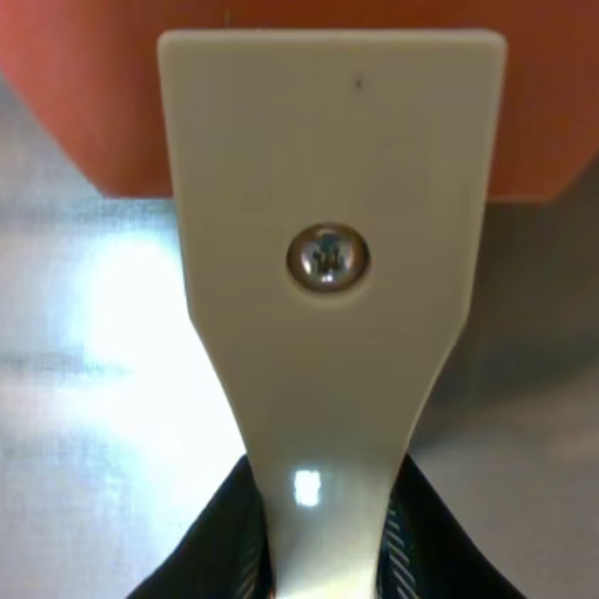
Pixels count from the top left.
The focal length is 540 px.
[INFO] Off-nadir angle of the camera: 30°
